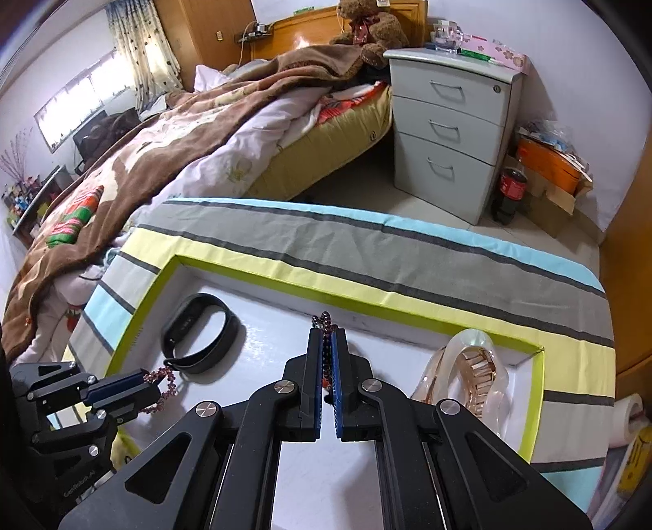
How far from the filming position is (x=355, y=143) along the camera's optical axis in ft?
2.40

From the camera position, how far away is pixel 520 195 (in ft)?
2.15

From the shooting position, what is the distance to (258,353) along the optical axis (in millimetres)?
160

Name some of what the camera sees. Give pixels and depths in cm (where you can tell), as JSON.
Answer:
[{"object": "cola bottle", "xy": [509, 192], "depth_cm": 66.8}, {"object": "sparkly pink-brown bracelet", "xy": [163, 379]}, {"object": "black wristband", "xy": [200, 338], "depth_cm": 17.3}, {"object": "bed", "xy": [183, 135], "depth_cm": 68.6}, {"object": "rose-gold clip", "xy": [469, 375]}]

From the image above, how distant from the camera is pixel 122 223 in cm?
41.6

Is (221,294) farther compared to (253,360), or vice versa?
(221,294)

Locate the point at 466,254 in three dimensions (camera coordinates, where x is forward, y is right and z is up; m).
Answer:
(0.177, 0.114, 0.016)

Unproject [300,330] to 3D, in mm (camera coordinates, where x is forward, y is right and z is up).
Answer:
(166, -16, -38)

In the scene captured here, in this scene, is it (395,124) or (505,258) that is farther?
(395,124)

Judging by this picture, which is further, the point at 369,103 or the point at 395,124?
the point at 395,124

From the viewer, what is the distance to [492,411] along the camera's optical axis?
0.09 m

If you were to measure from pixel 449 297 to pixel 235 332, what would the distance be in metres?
0.15

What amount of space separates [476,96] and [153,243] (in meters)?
0.81

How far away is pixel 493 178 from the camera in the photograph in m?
0.65

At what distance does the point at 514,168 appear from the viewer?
64.2 centimetres

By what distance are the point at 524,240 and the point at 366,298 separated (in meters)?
0.93

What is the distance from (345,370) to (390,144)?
1007mm

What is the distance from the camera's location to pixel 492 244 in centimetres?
17.9
